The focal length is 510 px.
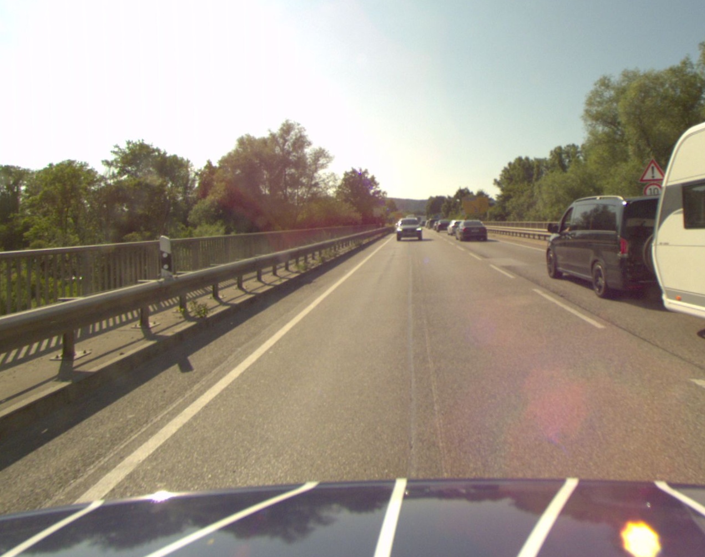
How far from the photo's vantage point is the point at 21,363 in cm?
457

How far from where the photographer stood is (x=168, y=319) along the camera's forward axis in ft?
27.4

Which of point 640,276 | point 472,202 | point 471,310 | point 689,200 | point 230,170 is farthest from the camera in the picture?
point 472,202

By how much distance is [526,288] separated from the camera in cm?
1094

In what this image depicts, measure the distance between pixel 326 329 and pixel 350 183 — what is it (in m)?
68.4

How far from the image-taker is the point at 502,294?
411 inches

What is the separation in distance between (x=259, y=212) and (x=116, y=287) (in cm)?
4690

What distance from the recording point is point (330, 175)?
58363 mm

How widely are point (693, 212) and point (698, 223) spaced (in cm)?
14

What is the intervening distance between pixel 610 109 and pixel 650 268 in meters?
35.2

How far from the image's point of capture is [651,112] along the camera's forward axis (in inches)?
1247

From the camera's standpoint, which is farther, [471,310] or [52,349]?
[471,310]

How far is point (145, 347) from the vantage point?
671cm

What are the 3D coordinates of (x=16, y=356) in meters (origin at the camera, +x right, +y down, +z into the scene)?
(-2.75, 0.62, 4.58)

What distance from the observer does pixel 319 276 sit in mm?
15527

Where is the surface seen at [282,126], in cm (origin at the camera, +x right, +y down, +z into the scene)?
(-733, -1660, 5463)

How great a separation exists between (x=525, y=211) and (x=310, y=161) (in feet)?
99.5

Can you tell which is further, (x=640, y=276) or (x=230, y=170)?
(x=230, y=170)

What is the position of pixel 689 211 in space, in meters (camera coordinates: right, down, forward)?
(3.88, -0.77, 5.38)

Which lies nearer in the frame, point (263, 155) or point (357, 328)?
point (357, 328)

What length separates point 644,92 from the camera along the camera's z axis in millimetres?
32486

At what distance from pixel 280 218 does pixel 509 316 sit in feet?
150

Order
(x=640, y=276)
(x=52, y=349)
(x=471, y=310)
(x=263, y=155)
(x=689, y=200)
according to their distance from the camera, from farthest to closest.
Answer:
(x=263, y=155)
(x=471, y=310)
(x=640, y=276)
(x=689, y=200)
(x=52, y=349)
